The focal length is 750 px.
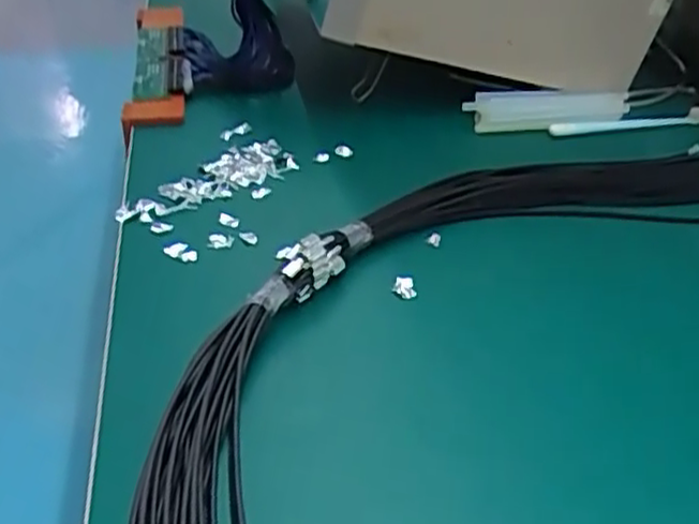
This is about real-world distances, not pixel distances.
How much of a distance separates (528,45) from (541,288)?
0.843 feet

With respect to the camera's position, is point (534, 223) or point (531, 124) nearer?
point (534, 223)

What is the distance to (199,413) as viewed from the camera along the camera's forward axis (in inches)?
16.23

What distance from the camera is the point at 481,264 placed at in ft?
1.900

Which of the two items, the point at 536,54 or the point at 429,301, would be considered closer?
the point at 429,301

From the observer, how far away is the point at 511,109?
72.2 cm

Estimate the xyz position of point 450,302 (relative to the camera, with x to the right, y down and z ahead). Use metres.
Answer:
(0.073, 0.029, 0.542)

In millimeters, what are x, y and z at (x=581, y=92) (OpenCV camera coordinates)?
(235, -172, 750)

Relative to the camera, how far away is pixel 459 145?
0.792 meters

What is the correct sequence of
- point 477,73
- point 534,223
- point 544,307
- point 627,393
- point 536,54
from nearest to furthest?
1. point 627,393
2. point 544,307
3. point 534,223
4. point 536,54
5. point 477,73

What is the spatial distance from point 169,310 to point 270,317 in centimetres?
14.4

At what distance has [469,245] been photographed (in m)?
0.591

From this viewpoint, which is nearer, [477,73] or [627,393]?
[627,393]

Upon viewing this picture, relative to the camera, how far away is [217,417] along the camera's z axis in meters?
0.413

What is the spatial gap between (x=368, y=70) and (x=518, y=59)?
15.4 cm

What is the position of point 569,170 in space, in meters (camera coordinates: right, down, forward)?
(0.188, -0.078, 0.634)

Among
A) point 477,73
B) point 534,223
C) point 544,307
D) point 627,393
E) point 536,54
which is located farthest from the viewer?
point 477,73

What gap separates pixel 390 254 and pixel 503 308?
0.298 feet

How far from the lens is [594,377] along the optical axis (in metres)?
0.493

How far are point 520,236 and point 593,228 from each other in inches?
2.37

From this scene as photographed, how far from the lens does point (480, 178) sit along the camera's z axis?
63.1 centimetres

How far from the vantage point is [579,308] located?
1.756 feet

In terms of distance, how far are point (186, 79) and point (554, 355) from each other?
1.665 feet
